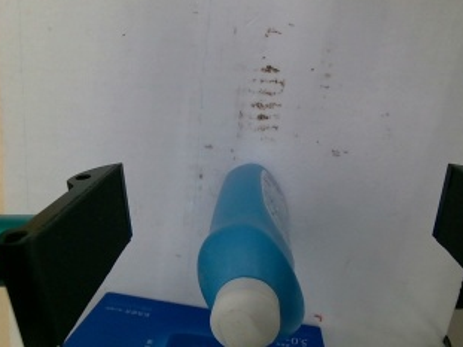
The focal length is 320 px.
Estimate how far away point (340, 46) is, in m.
0.299
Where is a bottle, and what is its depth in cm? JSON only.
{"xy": [247, 277], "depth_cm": 16.0}
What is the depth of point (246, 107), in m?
0.315
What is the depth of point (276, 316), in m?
0.148
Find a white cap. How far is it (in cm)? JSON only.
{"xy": [244, 320], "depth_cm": 14.1}
